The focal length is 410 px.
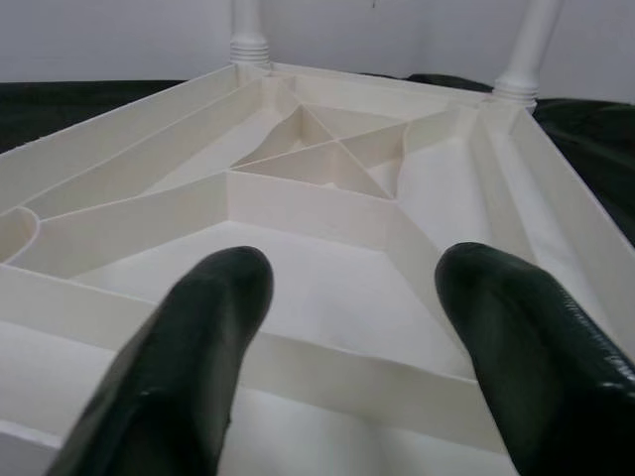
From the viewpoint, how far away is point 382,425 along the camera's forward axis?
127 mm

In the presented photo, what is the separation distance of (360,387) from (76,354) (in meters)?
0.097

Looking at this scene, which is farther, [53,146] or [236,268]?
[53,146]

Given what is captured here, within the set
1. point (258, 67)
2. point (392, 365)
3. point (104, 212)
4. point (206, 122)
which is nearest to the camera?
point (392, 365)

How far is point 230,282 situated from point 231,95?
0.324 m

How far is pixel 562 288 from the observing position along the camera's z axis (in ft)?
0.237

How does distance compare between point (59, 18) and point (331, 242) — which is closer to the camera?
point (331, 242)

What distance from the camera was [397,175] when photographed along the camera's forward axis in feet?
0.995

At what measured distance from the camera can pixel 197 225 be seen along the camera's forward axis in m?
0.213

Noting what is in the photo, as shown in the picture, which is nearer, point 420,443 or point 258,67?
point 420,443

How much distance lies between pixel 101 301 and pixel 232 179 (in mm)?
99

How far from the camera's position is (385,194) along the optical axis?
0.729 feet

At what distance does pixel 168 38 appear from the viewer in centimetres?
43.7

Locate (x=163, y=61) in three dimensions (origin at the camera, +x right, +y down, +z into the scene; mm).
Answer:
(-174, -192, 446)

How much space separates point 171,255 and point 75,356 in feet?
0.214

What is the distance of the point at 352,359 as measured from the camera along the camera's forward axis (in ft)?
0.401

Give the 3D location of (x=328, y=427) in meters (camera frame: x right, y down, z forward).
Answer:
(0.003, 0.061, 0.126)

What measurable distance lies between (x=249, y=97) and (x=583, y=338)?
38.8 centimetres

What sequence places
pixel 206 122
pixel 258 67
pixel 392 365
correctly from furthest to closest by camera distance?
pixel 258 67, pixel 206 122, pixel 392 365

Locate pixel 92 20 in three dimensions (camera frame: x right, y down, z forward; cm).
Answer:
(-23.1, -21.7, 40.8)

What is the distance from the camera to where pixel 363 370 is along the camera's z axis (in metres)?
0.122

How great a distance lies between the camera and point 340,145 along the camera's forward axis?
0.273 meters

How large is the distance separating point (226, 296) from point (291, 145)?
27.5 centimetres
